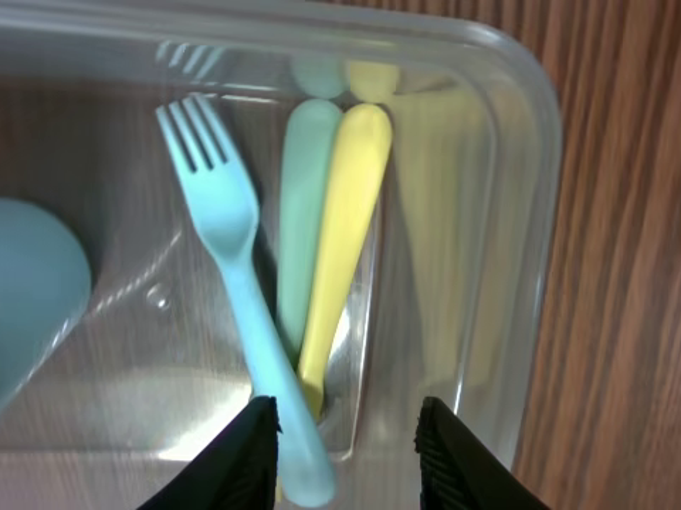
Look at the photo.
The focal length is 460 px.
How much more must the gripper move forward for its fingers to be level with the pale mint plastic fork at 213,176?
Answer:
3 inches
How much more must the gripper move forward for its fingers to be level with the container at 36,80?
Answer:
4 inches
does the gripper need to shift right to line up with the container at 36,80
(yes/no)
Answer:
no
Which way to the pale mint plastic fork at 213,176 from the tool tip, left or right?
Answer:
left
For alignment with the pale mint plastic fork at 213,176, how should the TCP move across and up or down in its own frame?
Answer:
left 2 inches, up 1 inch
